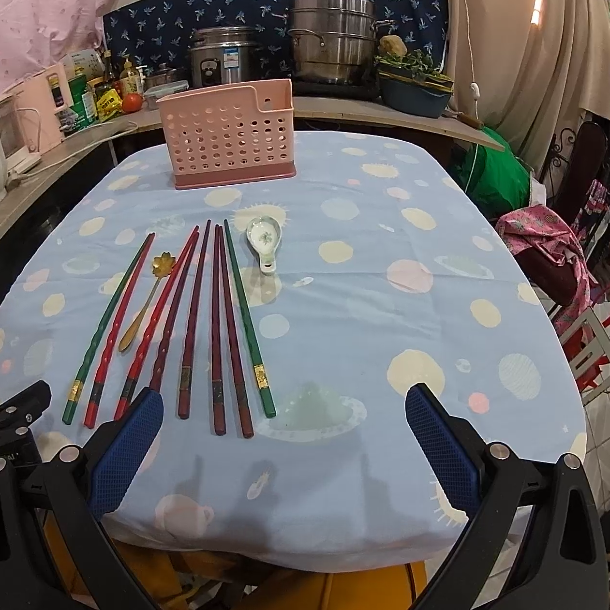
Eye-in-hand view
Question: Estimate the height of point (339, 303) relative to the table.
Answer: 0.0 centimeters

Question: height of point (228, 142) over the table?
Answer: 6.4 centimeters

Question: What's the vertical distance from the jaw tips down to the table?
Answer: 7.4 centimeters

